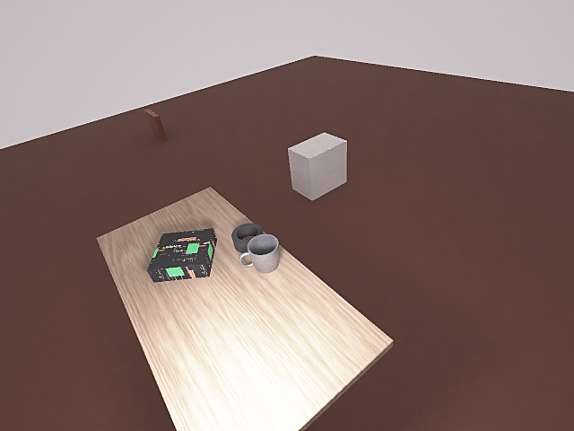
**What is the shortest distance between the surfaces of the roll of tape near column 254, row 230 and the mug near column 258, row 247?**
3 cm.

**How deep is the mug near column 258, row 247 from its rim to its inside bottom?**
9 cm.

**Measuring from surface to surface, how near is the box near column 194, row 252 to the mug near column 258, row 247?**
11 cm.

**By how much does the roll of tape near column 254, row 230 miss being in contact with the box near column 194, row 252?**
7 cm.

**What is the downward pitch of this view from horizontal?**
37°.

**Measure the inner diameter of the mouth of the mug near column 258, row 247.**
9 cm.

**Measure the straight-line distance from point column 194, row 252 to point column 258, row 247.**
21 cm.

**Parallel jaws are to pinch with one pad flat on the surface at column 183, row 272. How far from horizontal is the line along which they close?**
0°.

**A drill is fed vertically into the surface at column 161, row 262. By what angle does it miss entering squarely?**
0°.

